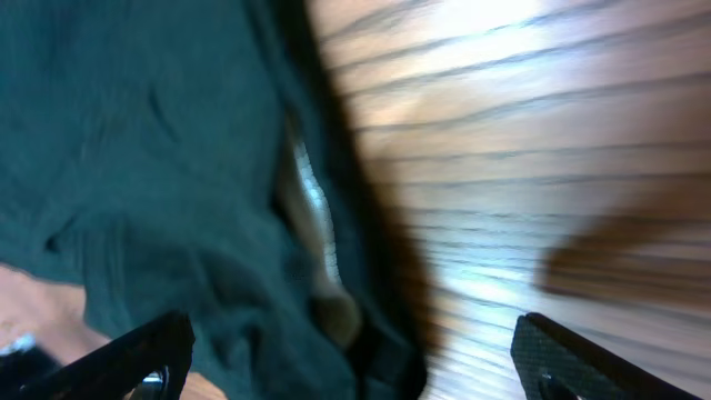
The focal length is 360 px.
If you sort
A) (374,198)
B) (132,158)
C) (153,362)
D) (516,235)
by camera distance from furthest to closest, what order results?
(132,158) → (374,198) → (516,235) → (153,362)

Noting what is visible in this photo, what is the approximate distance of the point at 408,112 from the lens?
3.95 inches

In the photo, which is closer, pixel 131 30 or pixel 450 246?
pixel 450 246

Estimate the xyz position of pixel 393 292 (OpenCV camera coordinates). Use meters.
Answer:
(0.015, 0.034, 0.132)

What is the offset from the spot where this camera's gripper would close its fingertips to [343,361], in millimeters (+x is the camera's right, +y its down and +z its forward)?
(-3, 33, 54)

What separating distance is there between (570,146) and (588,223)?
20mm

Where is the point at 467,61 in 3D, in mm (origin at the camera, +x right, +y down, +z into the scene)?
(28, -33, 86)

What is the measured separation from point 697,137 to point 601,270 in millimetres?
37

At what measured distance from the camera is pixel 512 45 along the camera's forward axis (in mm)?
80

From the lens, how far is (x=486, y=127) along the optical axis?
3.58 inches

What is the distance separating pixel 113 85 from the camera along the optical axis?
0.538 feet

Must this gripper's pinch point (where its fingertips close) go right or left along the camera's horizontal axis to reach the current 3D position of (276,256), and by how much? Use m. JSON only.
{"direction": "left", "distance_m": 0.031}

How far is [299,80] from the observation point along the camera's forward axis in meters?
0.112

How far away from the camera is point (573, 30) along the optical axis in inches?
2.88

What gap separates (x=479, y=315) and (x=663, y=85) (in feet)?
0.260

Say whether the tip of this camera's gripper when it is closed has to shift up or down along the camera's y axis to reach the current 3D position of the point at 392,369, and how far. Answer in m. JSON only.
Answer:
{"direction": "down", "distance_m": 0.032}

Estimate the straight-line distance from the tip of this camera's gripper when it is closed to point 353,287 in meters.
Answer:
0.037

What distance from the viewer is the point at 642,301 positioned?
8.8 centimetres

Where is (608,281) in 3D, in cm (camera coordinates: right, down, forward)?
(6.5, 2.1, 9.1)

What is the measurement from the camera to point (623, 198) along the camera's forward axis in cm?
8.1

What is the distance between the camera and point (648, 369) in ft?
0.311

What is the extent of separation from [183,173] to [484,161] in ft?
0.417

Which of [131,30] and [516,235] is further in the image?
[131,30]

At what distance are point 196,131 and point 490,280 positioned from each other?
0.401 ft

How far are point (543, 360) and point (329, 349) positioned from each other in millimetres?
91

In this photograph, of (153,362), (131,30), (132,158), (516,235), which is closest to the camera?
(153,362)

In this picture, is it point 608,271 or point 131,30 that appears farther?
point 131,30
